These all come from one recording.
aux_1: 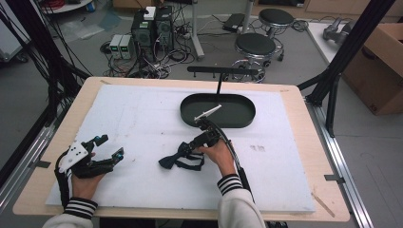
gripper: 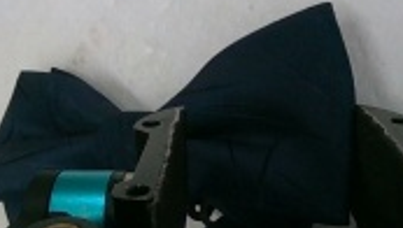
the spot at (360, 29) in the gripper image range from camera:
11.7 centimetres.
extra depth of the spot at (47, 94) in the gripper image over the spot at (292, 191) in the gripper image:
7.2 centimetres.
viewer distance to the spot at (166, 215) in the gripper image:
7.7 centimetres.
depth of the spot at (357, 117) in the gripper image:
9.3 centimetres.
